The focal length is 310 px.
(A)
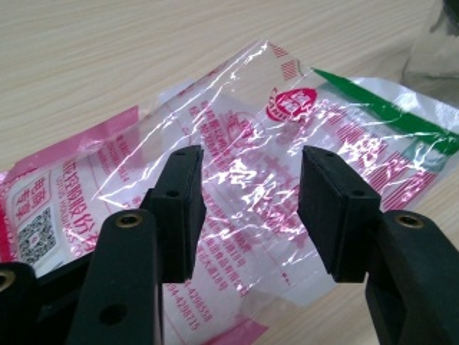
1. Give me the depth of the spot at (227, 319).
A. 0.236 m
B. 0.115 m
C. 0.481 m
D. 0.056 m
B
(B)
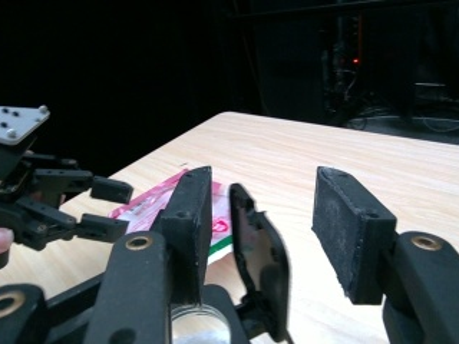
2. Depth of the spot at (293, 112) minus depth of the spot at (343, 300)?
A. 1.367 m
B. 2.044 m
A
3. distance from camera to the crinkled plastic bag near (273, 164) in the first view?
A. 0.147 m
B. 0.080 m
A
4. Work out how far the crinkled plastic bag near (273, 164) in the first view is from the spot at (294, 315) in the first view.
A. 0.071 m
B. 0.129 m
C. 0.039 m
A
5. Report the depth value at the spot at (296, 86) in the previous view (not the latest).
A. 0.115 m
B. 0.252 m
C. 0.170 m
C
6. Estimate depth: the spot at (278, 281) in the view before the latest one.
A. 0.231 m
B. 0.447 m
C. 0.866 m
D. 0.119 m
D
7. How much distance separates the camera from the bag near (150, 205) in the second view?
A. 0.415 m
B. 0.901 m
A
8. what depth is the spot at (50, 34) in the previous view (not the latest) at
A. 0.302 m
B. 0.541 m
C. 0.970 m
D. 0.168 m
A
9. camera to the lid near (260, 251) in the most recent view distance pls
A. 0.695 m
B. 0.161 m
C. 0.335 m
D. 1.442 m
B
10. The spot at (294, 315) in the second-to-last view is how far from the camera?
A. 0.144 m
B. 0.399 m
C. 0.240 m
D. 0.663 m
A
